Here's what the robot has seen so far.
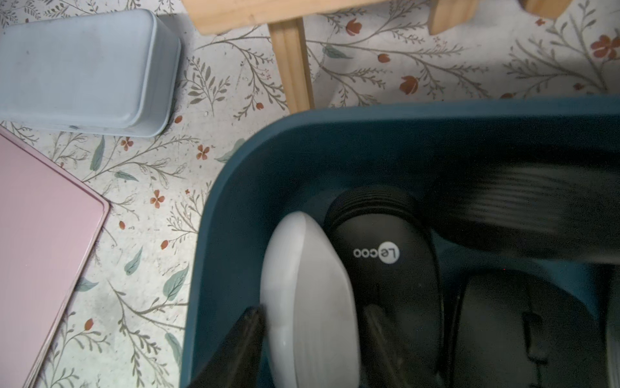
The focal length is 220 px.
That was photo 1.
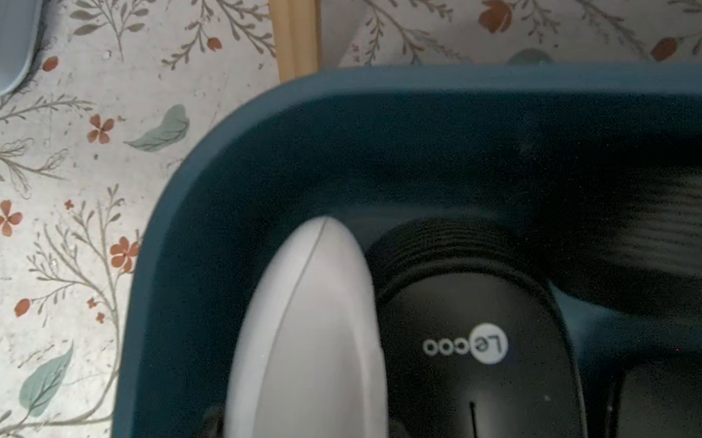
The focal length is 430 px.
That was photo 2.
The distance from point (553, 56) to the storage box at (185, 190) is 5 in.
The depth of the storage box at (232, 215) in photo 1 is 4 in.
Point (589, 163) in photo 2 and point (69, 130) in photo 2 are 7 in apart.
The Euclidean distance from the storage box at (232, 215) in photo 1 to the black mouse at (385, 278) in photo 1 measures 3 in.
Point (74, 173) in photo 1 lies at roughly 8 in from the camera.
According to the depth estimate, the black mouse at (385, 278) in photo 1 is 4 in from the camera.
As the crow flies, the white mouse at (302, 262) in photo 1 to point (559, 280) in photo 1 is 5 in.
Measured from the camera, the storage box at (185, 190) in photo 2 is 4 in away.
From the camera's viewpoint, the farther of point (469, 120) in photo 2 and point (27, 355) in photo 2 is point (27, 355) in photo 2.
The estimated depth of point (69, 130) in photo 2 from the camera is 6 in.
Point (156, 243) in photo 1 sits 7 in from the camera.
